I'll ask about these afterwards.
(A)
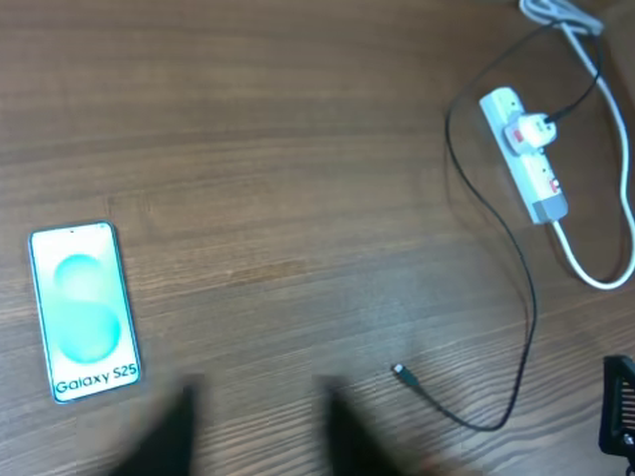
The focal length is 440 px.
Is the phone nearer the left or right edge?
left
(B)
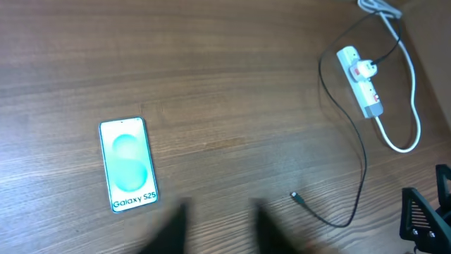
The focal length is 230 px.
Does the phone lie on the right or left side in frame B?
left
